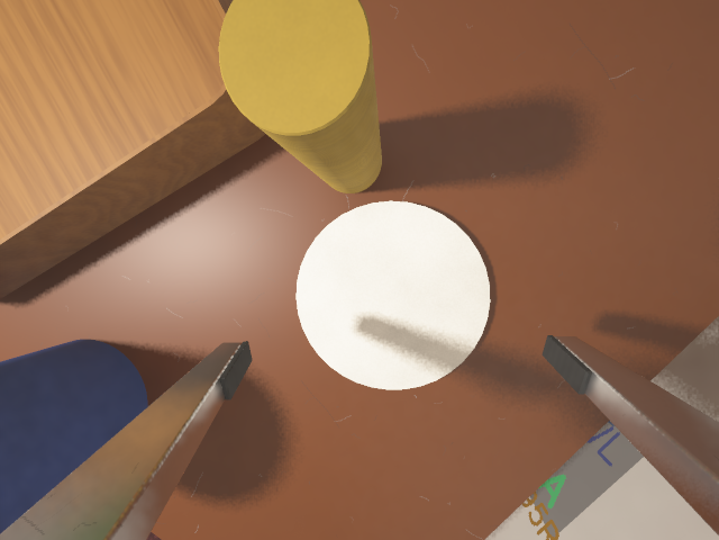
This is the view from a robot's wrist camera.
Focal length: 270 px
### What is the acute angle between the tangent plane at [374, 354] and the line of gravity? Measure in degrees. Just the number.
90

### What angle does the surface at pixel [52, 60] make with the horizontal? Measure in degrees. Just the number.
0

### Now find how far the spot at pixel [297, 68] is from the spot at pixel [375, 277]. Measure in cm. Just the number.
8.4

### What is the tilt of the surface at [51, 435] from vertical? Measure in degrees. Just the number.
2

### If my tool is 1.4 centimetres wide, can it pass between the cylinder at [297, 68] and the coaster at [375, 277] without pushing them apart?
no

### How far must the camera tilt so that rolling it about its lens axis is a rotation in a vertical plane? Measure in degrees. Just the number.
80

